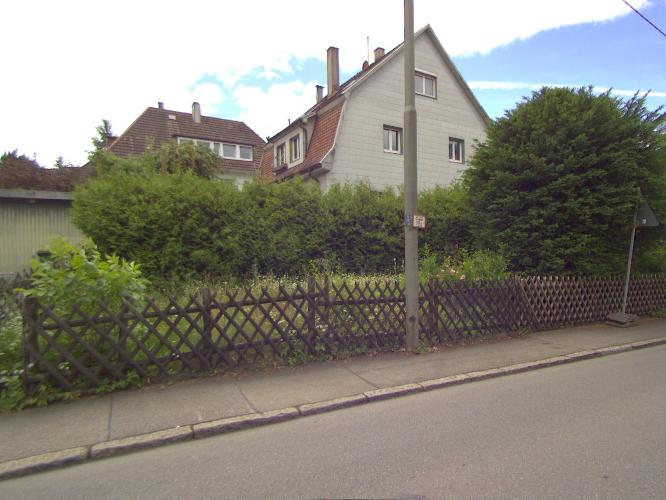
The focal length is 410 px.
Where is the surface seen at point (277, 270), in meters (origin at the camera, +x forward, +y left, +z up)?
(9.85, 1.32, -0.47)

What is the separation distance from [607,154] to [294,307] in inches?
299

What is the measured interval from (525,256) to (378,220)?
385cm

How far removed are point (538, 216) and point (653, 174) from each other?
3.06 meters

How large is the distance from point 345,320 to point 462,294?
294 centimetres

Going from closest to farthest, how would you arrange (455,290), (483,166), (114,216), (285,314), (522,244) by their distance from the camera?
(285,314) → (455,290) → (114,216) → (522,244) → (483,166)

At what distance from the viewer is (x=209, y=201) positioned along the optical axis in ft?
30.6

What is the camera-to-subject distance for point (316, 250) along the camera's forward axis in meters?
10.4

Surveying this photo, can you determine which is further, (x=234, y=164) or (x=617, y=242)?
(x=234, y=164)

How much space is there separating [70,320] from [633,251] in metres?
13.3

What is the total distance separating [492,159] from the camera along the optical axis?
9.73 meters

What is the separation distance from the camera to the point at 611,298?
396 inches

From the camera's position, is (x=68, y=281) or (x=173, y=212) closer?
(x=68, y=281)

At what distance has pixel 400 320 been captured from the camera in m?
6.59

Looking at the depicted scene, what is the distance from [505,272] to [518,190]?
2079 mm

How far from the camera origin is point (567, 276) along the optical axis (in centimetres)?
880

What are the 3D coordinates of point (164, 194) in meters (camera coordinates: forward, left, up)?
(8.91, 3.56, 1.12)

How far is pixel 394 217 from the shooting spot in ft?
36.9

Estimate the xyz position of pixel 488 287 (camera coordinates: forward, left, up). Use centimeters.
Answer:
(739, -286, -67)

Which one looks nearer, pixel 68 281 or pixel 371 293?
pixel 68 281

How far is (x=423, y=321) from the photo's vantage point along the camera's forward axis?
6896 millimetres

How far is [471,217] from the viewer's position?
10401 millimetres

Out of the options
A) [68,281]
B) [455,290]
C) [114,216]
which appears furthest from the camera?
[114,216]
